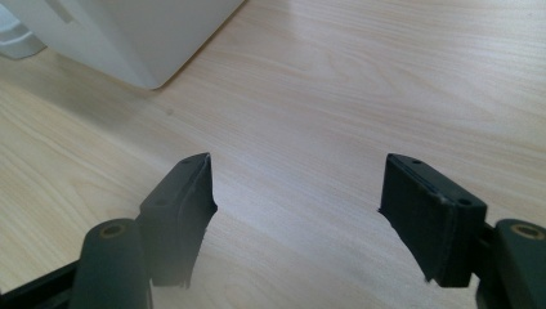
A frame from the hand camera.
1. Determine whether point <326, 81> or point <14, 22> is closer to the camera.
point <326, 81>
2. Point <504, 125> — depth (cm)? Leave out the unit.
17.3
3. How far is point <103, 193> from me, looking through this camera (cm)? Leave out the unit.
19.0
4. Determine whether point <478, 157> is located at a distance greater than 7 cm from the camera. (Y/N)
Y
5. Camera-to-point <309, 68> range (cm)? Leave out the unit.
22.0
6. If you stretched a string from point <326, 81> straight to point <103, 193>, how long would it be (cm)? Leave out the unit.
17.7
